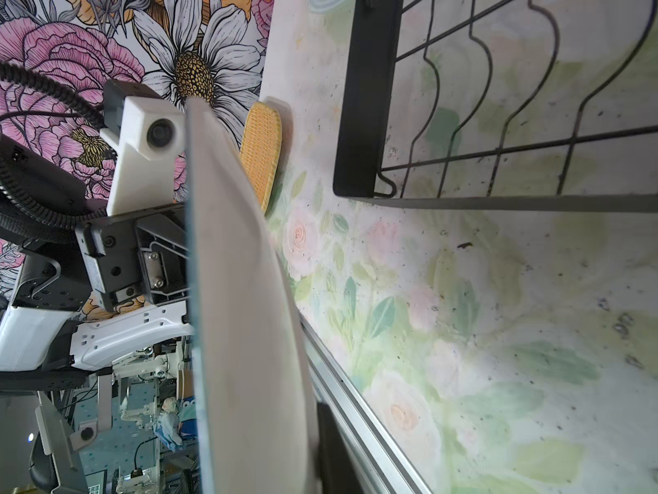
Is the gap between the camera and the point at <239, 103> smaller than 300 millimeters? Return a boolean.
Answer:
False
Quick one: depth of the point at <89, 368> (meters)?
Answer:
0.375
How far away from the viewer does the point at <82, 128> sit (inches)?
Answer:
19.7
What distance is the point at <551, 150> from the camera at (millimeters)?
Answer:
193
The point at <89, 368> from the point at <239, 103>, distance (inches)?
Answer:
22.6
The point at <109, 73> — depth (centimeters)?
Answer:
50.0
